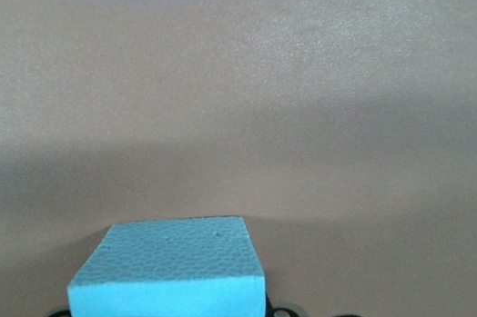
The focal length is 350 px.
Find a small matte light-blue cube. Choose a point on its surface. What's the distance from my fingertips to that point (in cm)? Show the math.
Where the fingertips would meet: pixel (181, 280), depth ≈ 16.4 cm
Small matte light-blue cube: pixel (169, 271), depth ≈ 10.7 cm
Forward = object depth - fingertip depth = 10.7 - 16.4 = -5.7 cm
Right of the fingertips ≈ 0.0 cm
Down from the fingertips ≈ -2.3 cm
Distance = √(forward² + right² + down²) = √((-5.7)² + 0.0² + (-2.3)²) = 6.1 cm
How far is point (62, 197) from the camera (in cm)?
15.7
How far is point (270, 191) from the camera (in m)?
0.16
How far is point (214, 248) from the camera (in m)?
0.12
